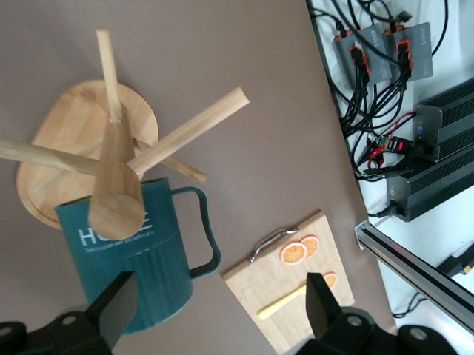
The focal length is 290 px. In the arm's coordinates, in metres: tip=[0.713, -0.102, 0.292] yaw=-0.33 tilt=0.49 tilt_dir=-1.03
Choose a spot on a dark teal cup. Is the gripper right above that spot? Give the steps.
Dark teal cup: at (153, 253)
Going straight down, the gripper lands at: (155, 152)
Error right in the image: about -0.032 m
Error up in the image: about 0.001 m
Image right, in the arm's axes = (cos(yaw), sin(yaw)) = (cos(-0.33), sin(-0.33)) = (0.946, -0.324)
Image up, in the arm's axes = (-sin(yaw), cos(yaw)) = (0.324, 0.946)
Move = error right * image right + error up * image up = -0.032 * (0.946, -0.324) + 0.001 * (0.324, 0.946) = (-0.030, 0.011) m
Goal = tip + move = (0.713, -0.102) + (-0.030, 0.011) = (0.683, -0.091) m
Distance to move = sqrt((-0.030)^2 + 0.011^2) = 0.032 m
Lined up (within 0.02 m)? 0.032 >= 0.02, so no
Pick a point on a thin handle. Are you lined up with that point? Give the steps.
Thin handle: at (208, 268)
Going straight down, the gripper lands at: (155, 152)
Error right in the image: about 0.020 m
Error up in the image: about -0.074 m
Image right, in the arm's axes = (cos(yaw), sin(yaw)) = (cos(-0.33), sin(-0.33)) = (0.946, -0.324)
Image up, in the arm's axes = (-sin(yaw), cos(yaw)) = (0.324, 0.946)
Move = error right * image right + error up * image up = 0.020 * (0.946, -0.324) + (-0.074) * (0.324, 0.946) = (-0.005, -0.076) m
Goal = tip + move = (0.713, -0.102) + (-0.005, -0.076) = (0.708, -0.178) m
Distance to move = sqrt((-0.005)^2 + (-0.076)^2) = 0.076 m
Lined up (within 0.02 m)? 0.076 >= 0.02, so no
